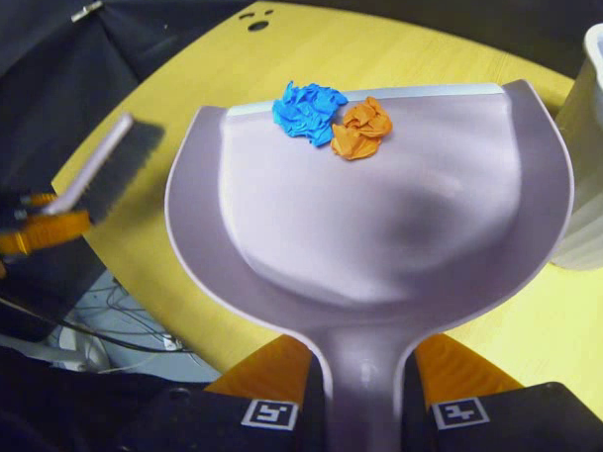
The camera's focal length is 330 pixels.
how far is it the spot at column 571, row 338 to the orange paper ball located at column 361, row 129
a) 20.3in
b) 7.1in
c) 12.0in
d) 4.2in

c)

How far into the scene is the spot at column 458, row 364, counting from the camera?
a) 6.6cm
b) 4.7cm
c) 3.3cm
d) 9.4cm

d)

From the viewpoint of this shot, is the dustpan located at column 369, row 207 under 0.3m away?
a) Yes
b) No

a)

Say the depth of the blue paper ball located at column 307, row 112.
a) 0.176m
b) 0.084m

a)

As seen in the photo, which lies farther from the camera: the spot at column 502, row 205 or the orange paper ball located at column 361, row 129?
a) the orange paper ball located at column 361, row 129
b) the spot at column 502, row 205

a)

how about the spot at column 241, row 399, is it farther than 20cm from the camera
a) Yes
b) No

b)

